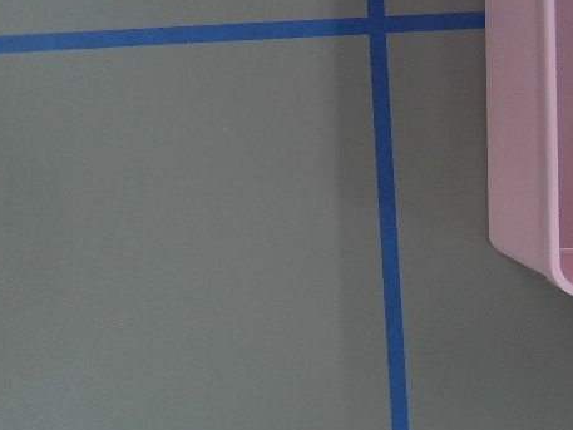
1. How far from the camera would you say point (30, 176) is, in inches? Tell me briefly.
The camera is 13.3 inches from point (30, 176).
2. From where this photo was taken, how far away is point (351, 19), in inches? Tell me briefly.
13.2 inches or so.
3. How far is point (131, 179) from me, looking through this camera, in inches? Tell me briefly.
Looks like 13.3 inches.
